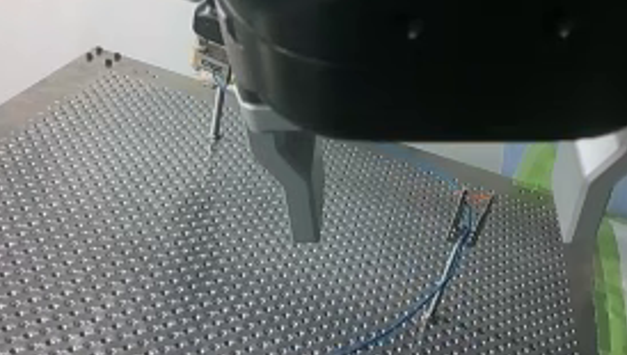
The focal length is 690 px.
Q1. What's the straight distance from the clip-topped post at pixel <454, 255> over to pixel <26, 282>?
a. 20 cm
b. 42 cm
A1. b.

Q2. Estimate the true distance between pixel <90, 131> and pixel <234, 328>.
a. 66 cm
b. 39 cm
A2. b.

Q3. Let me know the depth of pixel <234, 328>.
a. 38 cm
b. 69 cm
c. 219 cm
d. 123 cm
A3. b.

Q4. What's the distance from my viewpoint to the clip-topped post at pixel <454, 255>?
a. 71 cm
b. 201 cm
c. 120 cm
A4. a.

